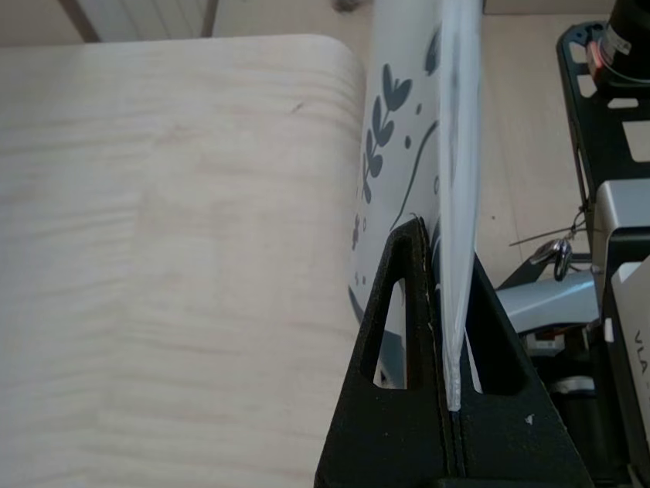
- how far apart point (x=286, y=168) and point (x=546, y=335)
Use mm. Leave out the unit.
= 660
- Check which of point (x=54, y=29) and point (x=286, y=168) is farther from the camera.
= point (x=54, y=29)
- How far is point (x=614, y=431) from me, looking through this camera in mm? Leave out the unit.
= 438
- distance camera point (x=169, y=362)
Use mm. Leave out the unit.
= 257
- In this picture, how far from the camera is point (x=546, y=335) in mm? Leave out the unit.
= 801
